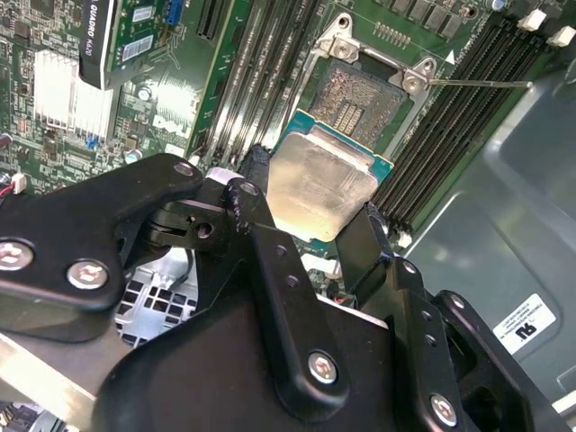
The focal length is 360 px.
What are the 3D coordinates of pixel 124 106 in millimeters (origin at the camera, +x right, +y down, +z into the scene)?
(-101, -68, 222)

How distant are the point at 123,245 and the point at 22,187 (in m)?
0.229

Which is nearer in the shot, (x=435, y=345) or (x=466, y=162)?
(x=435, y=345)

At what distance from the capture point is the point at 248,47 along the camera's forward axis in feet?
0.657

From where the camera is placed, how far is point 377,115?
0.724 feet

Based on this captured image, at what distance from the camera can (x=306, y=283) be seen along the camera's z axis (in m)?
0.081

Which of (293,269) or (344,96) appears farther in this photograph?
(344,96)

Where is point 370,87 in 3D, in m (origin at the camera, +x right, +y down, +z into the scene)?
(0.050, -0.075, 0.211)

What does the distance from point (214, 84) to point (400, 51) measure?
0.107m

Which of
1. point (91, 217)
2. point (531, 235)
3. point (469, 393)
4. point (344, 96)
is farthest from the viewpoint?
point (344, 96)

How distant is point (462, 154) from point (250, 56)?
0.485 feet

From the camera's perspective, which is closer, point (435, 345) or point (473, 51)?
point (435, 345)

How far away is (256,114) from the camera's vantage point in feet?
0.729

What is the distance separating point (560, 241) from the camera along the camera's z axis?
0.165 metres

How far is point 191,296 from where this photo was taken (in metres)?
0.327

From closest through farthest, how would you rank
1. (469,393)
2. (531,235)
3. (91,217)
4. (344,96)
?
(91,217) → (469,393) → (531,235) → (344,96)

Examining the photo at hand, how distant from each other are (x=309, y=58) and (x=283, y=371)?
0.185 metres

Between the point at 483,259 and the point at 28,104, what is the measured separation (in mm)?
292

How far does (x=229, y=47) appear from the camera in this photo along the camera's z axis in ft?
0.608

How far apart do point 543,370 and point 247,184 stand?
0.485 ft

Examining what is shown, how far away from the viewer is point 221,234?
0.107 m

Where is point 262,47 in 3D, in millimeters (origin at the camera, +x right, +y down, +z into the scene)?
(-13, -94, 200)

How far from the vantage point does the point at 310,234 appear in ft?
0.512
